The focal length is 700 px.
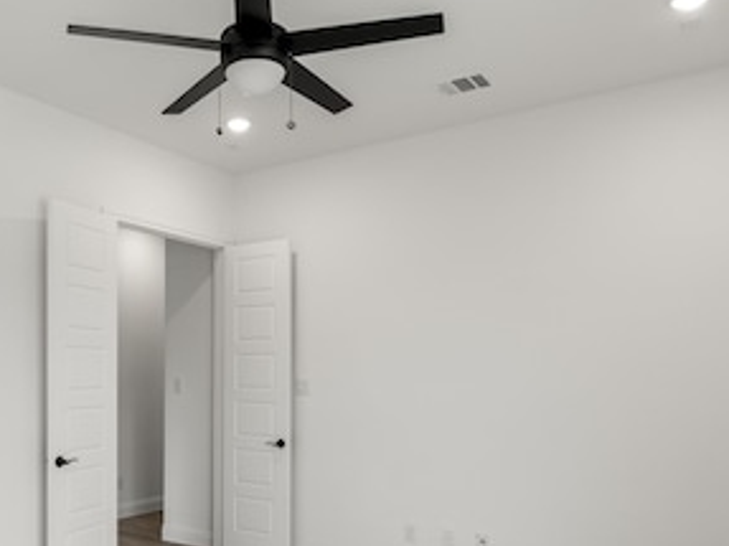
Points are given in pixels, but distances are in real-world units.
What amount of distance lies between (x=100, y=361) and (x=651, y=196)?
3286 millimetres

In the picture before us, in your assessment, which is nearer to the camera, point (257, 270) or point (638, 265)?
point (638, 265)

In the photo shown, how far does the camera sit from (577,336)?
14.0ft

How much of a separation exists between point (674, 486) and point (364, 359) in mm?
1974

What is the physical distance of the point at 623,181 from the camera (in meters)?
4.28

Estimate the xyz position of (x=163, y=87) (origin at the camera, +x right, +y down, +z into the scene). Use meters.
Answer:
(-1.13, -1.01, 3.89)

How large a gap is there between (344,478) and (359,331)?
3.42 feet

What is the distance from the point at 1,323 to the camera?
3570mm

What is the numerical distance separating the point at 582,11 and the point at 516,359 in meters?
1.93

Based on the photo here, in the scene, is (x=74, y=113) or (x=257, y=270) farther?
(x=257, y=270)

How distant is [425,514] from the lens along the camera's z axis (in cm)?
450

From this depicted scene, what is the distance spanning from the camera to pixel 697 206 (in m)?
4.09

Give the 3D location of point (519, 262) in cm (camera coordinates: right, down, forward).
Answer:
(90, -3, 450)

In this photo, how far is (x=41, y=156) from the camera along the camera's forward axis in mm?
3964

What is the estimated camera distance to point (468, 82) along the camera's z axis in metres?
4.13

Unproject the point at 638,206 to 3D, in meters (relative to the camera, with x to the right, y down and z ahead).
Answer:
(1.47, -0.33, 4.23)

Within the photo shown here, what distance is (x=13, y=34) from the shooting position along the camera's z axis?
324 cm

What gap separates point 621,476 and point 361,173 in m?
2.54

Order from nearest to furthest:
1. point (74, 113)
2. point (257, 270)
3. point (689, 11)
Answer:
point (689, 11) < point (74, 113) < point (257, 270)

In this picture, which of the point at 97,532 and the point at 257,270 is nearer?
the point at 97,532

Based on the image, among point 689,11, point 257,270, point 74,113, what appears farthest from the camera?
point 257,270

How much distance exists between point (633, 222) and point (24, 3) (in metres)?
3.31

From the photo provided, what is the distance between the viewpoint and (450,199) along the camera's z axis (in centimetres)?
476
